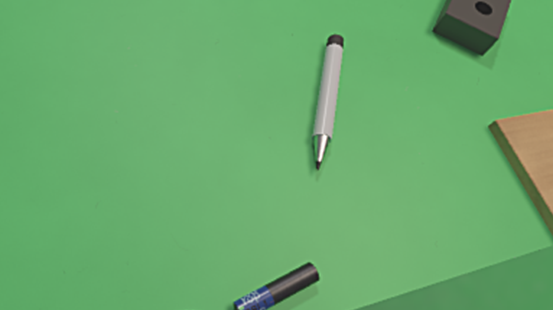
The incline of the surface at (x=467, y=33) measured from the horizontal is 89 deg.
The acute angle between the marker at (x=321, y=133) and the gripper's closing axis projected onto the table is 78 deg.
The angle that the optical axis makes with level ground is 60 deg.
